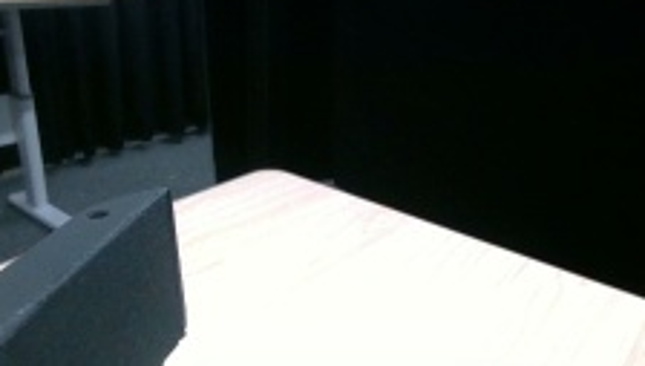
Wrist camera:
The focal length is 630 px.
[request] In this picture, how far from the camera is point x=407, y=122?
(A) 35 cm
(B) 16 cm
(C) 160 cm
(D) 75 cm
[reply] C
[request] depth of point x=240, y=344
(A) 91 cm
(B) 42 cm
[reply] B
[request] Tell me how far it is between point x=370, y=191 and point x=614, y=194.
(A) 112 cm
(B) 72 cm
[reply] B
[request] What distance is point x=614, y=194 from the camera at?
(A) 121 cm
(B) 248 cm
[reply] A
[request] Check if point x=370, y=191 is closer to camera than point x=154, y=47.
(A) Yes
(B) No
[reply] A
